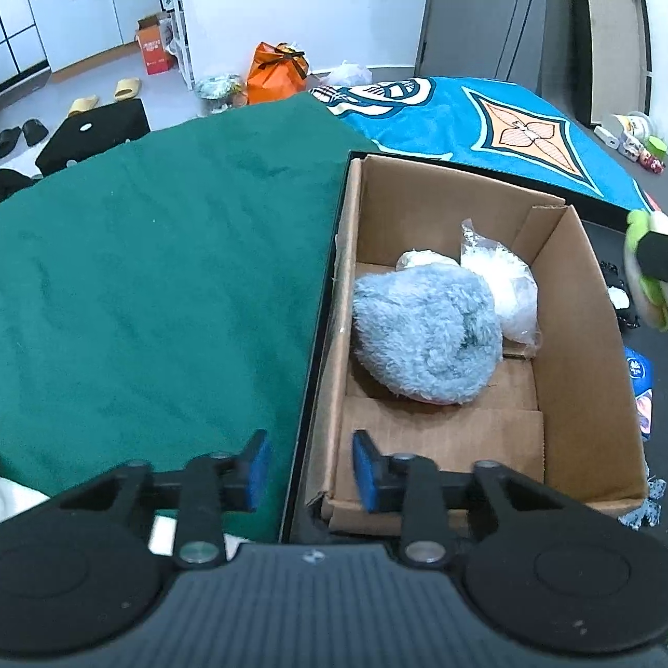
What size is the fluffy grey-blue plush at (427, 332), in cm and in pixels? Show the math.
Real span ≈ 7.0 cm
Edge pixels: (422, 266), (433, 402)
Span in the image = √((433 - 422)² + (402 - 266)²) = 136 px
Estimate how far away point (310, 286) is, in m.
0.289
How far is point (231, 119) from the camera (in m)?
0.403
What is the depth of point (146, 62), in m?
1.335
